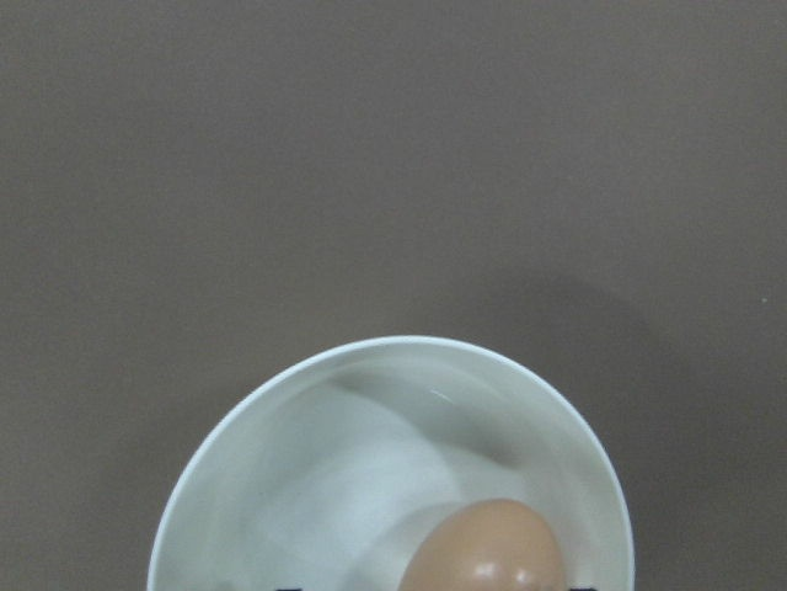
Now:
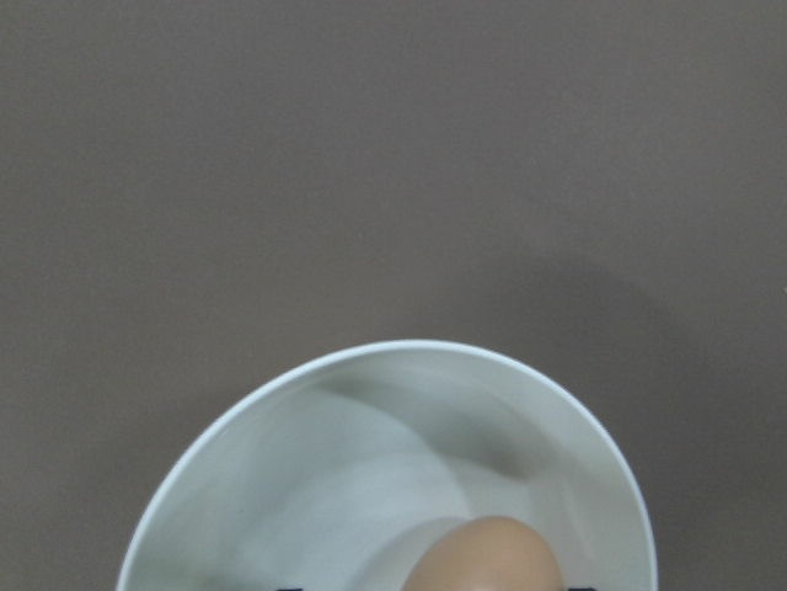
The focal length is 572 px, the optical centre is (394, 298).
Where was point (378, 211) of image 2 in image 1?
[380, 224]
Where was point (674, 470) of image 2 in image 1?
[654, 461]
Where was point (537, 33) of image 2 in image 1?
[524, 63]
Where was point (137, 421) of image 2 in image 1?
[163, 414]
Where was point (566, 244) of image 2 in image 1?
[551, 253]
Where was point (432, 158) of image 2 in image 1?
[428, 176]
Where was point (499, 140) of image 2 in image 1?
[490, 160]
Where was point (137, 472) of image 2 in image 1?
[163, 460]
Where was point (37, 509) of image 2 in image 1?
[74, 493]
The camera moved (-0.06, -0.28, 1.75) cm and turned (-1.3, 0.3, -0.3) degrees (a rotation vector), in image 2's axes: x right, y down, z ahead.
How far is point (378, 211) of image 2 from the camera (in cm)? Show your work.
In image 1: (380, 224)
Lens distortion: small
Corrected for the turn = (380, 224) rotated by (1.3, -0.3, 0.3) degrees = (377, 211)
Parallax in x = 377 − 378 = -1 px, too small to triangulate
Depth ≈ 16.8 cm
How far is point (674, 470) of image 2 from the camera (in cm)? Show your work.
In image 1: (654, 461)
Lens distortion: small
Corrected for the turn = (654, 461) rotated by (1.3, -0.3, 0.3) degrees = (648, 448)
Parallax in x = 648 − 674 = -26 px
Pixels from centre = 648 − 394 = 254 px
Depth = (focal length × move right − pixels from centre × move ahead) ÷ parallax = (572 × (-0.06) − 254 × 1.75) ÷ (-26) = (-34.32 − 444.5) ÷ (-26) = -478.82 ÷ (-26) = 18.4 cm
